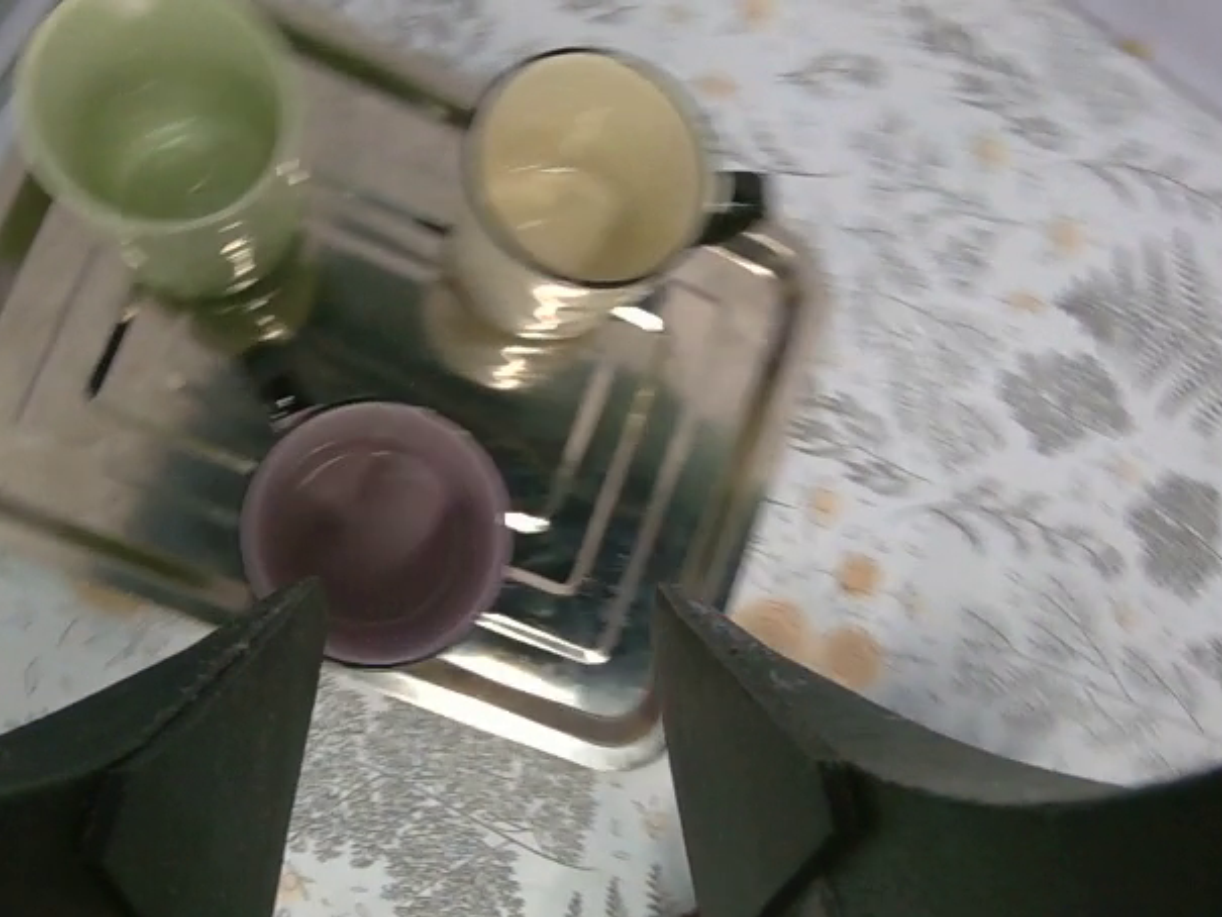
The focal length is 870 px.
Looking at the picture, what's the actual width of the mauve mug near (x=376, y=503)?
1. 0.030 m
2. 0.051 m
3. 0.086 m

3.

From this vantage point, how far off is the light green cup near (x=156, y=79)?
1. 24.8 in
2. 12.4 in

2.

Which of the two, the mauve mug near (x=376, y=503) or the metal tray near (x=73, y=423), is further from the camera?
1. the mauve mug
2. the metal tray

2.

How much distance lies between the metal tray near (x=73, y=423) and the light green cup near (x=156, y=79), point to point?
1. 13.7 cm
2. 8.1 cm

1.

